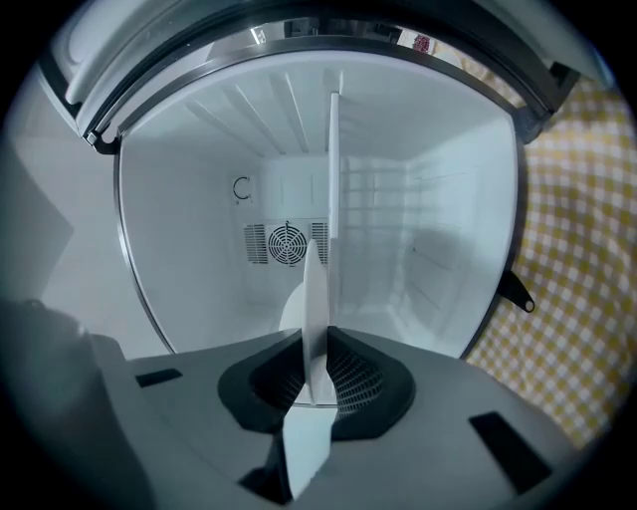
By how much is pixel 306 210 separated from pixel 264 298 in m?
0.230

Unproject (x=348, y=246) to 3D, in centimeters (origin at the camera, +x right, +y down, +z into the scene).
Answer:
(6.2, -1.7, 30.0)

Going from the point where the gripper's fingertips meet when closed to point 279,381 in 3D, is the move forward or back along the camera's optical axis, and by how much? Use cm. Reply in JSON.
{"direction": "back", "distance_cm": 4.1}

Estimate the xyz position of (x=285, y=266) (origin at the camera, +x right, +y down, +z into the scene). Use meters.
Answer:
(-0.071, 0.025, 0.318)

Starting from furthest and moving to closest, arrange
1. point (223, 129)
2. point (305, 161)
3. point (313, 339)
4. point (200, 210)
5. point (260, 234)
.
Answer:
point (260, 234) > point (305, 161) > point (200, 210) > point (223, 129) > point (313, 339)

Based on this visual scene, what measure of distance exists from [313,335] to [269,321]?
26.2cm

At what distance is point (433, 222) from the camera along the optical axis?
0.202 metres

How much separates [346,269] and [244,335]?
258 millimetres

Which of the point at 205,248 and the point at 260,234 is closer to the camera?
the point at 205,248

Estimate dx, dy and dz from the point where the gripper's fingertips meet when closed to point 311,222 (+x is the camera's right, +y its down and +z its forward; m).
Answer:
(-0.007, -0.115, 0.179)

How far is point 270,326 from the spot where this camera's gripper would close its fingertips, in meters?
0.244

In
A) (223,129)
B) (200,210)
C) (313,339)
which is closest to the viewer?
(313,339)

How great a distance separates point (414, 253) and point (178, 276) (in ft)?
1.321

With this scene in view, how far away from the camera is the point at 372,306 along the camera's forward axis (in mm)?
341

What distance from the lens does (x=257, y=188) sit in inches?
10.63

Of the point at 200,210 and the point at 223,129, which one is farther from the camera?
the point at 200,210

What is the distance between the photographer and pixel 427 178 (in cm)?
20.2

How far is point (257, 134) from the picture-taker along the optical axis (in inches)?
6.15

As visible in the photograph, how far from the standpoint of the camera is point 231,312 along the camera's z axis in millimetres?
297

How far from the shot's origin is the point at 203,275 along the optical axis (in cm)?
22.7

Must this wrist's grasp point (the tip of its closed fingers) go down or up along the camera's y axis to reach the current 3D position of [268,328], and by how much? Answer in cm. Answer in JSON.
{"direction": "down", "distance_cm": 10.6}

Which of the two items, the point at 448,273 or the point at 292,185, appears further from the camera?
the point at 292,185

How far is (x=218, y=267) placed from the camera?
0.869 feet

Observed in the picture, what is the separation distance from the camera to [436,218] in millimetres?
194

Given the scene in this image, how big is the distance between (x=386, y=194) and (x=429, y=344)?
27.4 cm

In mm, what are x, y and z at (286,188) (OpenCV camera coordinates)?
(-61, -125, 268)

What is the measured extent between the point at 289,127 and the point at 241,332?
36.8 centimetres
